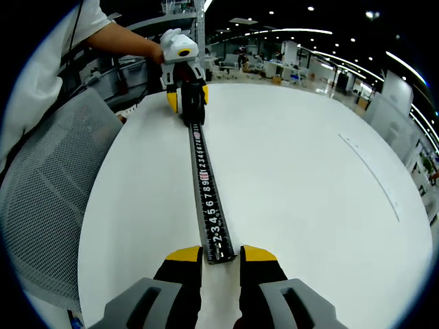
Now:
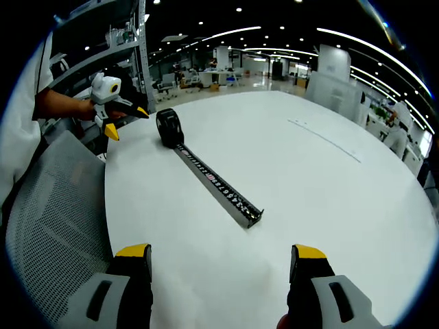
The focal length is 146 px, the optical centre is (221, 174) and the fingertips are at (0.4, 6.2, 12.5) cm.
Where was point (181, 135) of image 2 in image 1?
[201, 114]
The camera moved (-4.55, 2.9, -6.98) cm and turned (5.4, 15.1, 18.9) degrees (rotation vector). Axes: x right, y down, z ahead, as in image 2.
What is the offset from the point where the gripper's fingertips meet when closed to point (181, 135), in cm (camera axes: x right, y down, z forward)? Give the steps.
In image 1: (201, 114)
Lens distortion: small
With the camera's turn undone = (201, 114) rotated by (-5.4, -15.1, -18.9) degrees = (143, 141)
Shift in x = 143 - 181 = -38 px
Pixels from centre = 143 - 221 = -78 px
Depth = (focal length * move right - pixels from centre * move ahead) / shift = (146 * (-4.55) - (-78) * (-6.98)) / (-38) = (-664.3 - 544.44) / (-38) = -1208.74 / (-38) = 31.8 cm
Right of the camera ≈ -9.2 cm
Down from the camera ≈ -8.9 cm
Offset = (right, down, depth) - fingertips = (-9.2, -8.9, 31.8) - (0.4, 6.2, 12.5) = (-9.6, -15.1, 19.3) cm
If I closed now, would that point be between the fingertips? no
